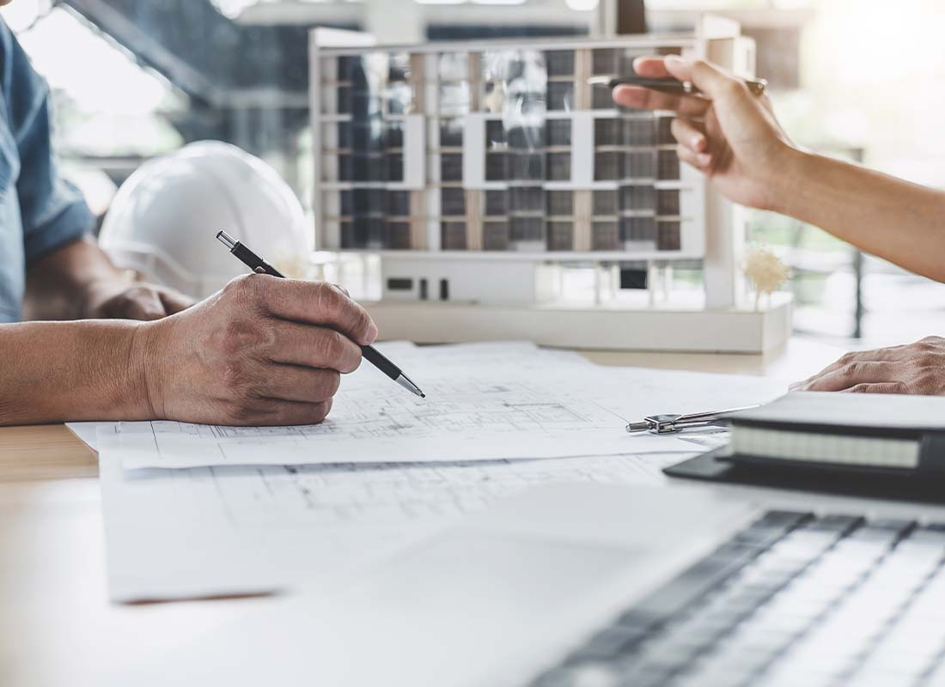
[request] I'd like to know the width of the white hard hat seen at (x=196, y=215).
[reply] Approximately 0.2 metres.
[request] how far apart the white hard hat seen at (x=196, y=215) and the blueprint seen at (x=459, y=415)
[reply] Approximately 0.6 metres.
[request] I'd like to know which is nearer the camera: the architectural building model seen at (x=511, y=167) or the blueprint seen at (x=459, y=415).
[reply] The blueprint.
